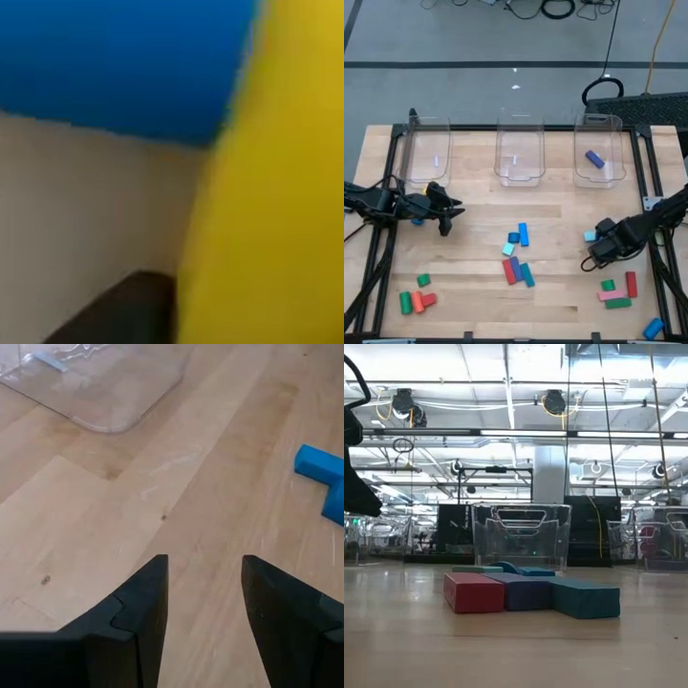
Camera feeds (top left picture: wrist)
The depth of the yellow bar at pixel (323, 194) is 83 millimeters.
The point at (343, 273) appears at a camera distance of 87 millimeters.
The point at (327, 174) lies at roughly 82 millimeters from the camera.
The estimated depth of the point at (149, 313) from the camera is 90 millimeters.
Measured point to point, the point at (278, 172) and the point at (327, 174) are 6 millimeters apart.
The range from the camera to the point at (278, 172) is 82 millimeters.
